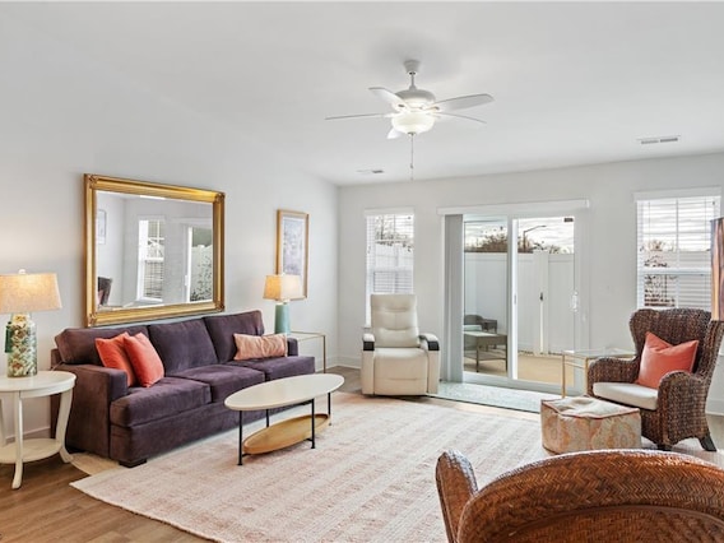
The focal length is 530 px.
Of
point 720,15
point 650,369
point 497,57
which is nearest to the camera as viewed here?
point 720,15

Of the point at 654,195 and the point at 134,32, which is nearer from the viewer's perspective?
the point at 134,32

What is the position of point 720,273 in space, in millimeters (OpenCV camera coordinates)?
(1102, 6, 1630)

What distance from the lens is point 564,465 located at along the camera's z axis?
1.09 m

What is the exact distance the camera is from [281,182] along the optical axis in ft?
20.5

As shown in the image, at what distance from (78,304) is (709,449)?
5030 millimetres

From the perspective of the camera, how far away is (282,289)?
5.69 m

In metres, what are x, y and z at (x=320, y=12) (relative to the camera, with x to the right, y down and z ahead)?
(-0.25, -1.58, 3.20)

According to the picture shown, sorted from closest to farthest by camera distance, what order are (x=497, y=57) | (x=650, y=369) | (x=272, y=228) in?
(x=497, y=57) → (x=650, y=369) → (x=272, y=228)

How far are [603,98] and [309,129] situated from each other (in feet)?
8.74

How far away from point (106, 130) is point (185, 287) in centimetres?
160

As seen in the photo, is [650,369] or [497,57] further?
[650,369]

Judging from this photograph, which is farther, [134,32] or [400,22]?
[134,32]

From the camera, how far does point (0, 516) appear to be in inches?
112

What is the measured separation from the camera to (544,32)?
3177 millimetres

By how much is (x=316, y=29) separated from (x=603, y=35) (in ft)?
5.77

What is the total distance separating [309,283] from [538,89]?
373 centimetres

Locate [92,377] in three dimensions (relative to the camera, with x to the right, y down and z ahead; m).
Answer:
(-1.91, 0.75, 3.69)

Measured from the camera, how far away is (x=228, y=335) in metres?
5.11

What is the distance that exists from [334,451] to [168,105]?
3.48m

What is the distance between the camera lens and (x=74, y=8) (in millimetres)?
3542

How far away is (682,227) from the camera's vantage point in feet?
16.6

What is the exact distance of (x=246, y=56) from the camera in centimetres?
386
